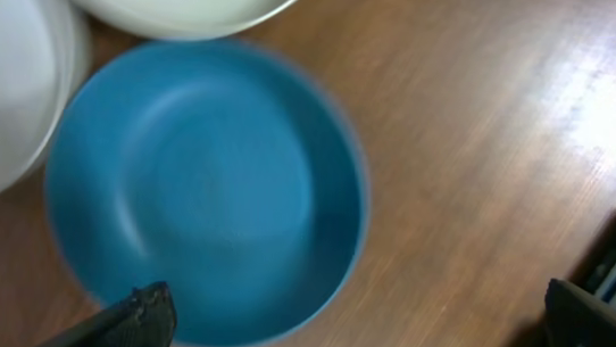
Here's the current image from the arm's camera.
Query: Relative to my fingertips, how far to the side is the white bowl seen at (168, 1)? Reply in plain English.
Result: Close to 13.0 cm left.
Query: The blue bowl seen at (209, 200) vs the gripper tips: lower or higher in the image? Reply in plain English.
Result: In the image, the blue bowl seen at (209, 200) appears higher than the gripper tips.
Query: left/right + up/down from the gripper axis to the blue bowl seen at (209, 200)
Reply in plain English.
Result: Go 10.8 cm left and 6.8 cm down.
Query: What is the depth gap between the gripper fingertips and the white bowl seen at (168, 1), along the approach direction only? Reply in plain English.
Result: Approximately 20.9 cm.
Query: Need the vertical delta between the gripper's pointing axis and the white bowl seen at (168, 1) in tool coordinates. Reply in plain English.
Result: I'd say 7.0 cm up.
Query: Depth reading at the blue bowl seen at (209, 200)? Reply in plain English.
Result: Around 27.8 cm.
